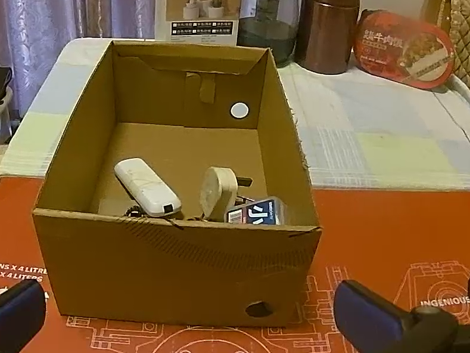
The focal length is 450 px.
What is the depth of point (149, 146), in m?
0.589
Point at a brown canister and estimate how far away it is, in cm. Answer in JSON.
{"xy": [333, 20], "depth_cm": 74.1}
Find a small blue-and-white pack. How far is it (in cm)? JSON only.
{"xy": [255, 212], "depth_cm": 38.9}
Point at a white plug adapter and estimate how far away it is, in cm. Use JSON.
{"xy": [221, 190], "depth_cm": 41.9}
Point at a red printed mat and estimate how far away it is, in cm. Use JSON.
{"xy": [410, 238], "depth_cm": 47.4}
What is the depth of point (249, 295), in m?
0.348
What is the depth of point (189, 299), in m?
0.353
